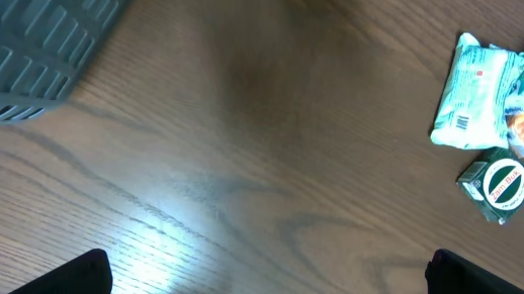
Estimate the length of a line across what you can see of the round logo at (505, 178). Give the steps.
Actual size ≈ 5.5 cm
Edge pixels: (505, 159), (505, 209)
Apparent size = 209 - 159 = 50 px
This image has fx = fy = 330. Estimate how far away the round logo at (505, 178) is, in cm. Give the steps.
Depth = focal length * actual size / apparent size = 330 * 5.5 / 50 = 36.3 cm
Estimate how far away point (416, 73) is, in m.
0.361
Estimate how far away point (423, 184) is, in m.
0.365
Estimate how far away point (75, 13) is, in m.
0.228
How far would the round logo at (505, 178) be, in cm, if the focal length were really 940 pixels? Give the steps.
Depth = focal length * actual size / apparent size = 940 * 5.5 / 50 = 103.4 cm
